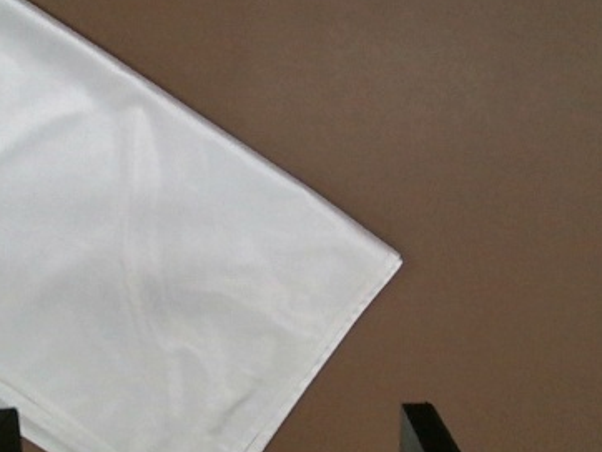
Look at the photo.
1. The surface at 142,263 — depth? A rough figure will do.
24 inches
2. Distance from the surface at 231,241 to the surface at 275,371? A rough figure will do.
5 inches
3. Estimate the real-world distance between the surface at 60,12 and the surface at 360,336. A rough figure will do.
16 inches
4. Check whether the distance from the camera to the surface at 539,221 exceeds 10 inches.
yep
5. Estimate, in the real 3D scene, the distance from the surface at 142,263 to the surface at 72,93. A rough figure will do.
7 inches
